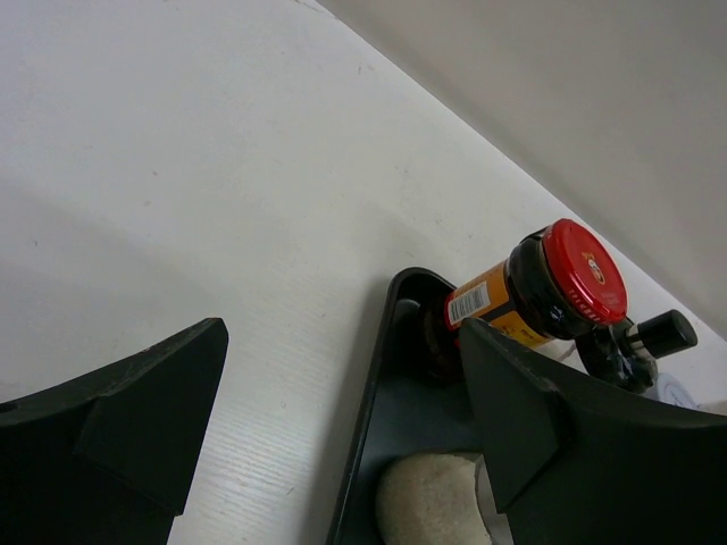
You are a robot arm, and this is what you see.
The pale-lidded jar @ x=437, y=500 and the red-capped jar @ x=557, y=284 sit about 0.129 m from each other.
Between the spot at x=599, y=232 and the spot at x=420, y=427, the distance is 0.547 m.
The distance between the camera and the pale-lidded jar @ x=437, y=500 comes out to 0.223 m.
